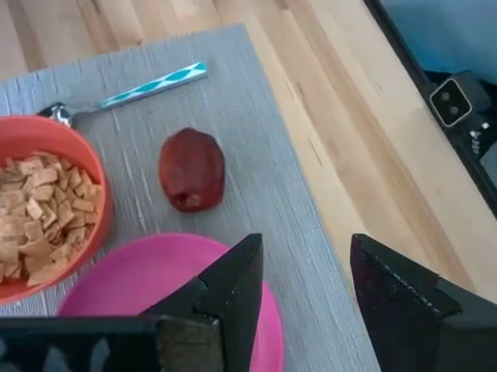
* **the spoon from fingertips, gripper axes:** 23.7 cm left / 1.3 cm up / 25.4 cm forward
